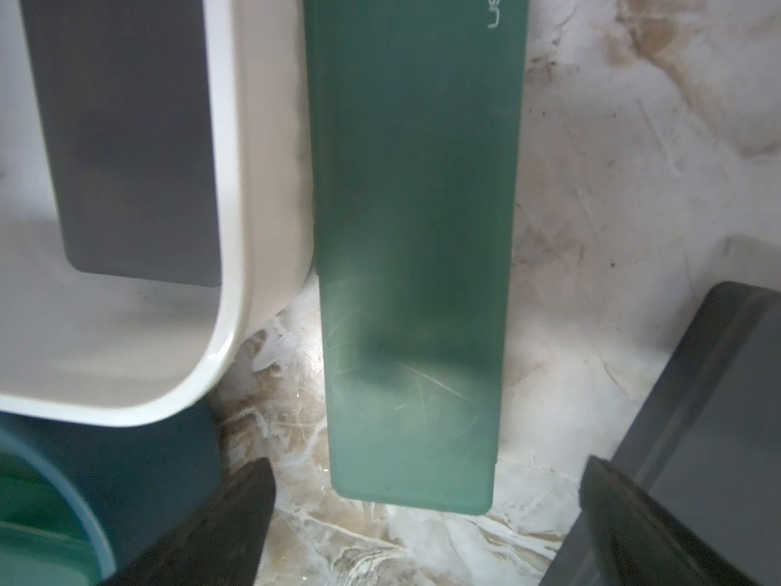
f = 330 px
hand lateral shift for the white tub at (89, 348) ... 12.7 centimetres to the left.
depth of the white tub ... 12.2 centimetres.
the green case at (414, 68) lateral offset from the gripper axis ... 0.6 centimetres to the left.
the green case along-axis offset from the fingertips ... 5.5 centimetres.
